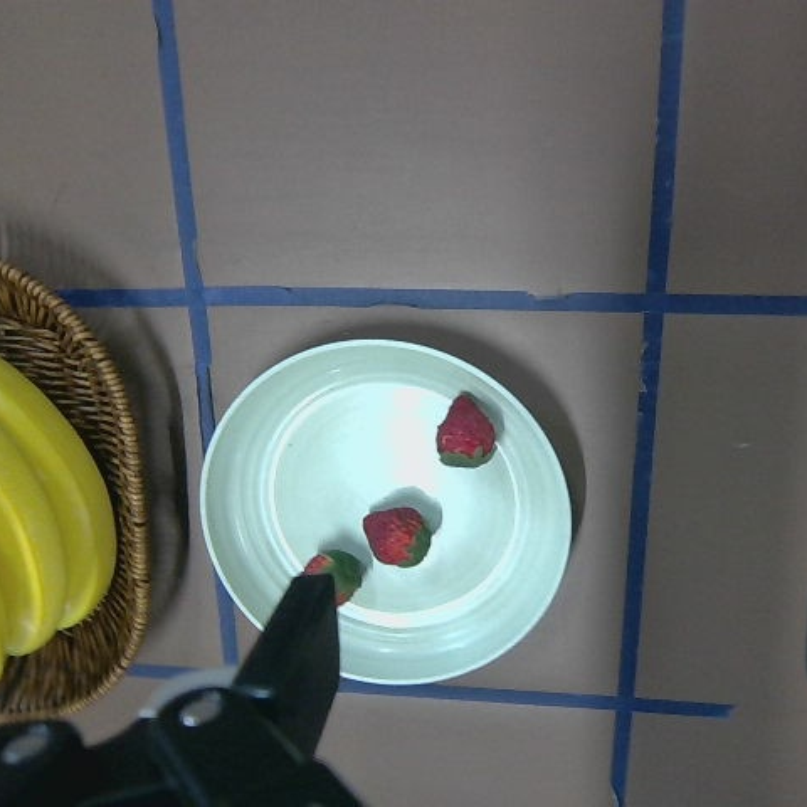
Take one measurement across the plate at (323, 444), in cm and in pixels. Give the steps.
Actual size ~ 19.3 cm
Edge pixels: (224, 418), (550, 599)
Size in the image = sqrt((550 - 224)**2 + (599 - 418)**2) = 373 px
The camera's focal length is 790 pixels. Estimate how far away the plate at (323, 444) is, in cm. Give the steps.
Distance from the camera = focal length * actual size / size in the image = 790 * 19.3 / 373 = 40.9 cm
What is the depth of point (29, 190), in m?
0.40
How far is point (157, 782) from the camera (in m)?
0.09
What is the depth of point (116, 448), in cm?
41.7
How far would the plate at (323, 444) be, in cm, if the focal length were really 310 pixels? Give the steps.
Distance from the camera = focal length * actual size / size in the image = 310 * 19.3 / 373 = 16.0 cm
